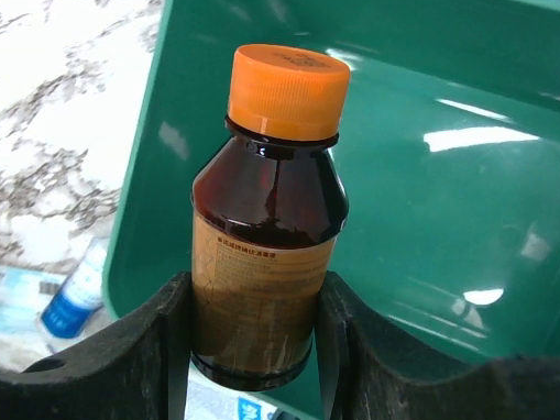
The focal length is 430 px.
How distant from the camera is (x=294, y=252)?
0.352 feet

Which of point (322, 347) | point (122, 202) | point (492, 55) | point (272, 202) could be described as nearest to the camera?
point (272, 202)

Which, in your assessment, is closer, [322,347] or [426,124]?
[322,347]

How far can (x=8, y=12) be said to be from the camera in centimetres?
31.8

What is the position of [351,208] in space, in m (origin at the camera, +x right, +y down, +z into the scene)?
(0.044, -0.001, 0.266)

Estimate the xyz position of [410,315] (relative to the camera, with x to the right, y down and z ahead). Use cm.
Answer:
(8.0, 6.5, 26.4)

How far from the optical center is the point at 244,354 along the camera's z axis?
12.4 centimetres

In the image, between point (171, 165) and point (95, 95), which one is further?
point (95, 95)

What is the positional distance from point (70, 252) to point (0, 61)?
0.153 metres

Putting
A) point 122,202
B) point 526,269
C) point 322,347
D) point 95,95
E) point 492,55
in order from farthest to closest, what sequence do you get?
point 95,95 > point 526,269 > point 492,55 > point 122,202 > point 322,347

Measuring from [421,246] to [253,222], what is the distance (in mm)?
179

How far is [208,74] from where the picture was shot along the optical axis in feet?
0.621

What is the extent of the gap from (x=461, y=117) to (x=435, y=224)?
62 millimetres

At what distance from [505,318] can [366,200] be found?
106 mm

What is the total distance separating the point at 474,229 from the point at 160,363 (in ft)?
0.679

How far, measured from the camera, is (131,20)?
0.293m

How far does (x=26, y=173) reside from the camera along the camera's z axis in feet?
1.087

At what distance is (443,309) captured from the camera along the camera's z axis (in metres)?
0.259

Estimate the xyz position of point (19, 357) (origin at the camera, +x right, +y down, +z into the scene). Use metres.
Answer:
(-0.222, 0.126, 0.358)

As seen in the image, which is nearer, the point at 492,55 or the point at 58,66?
the point at 492,55

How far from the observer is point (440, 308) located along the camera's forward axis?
0.849 ft

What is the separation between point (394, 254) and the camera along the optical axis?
0.262 meters

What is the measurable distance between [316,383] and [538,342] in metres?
0.150
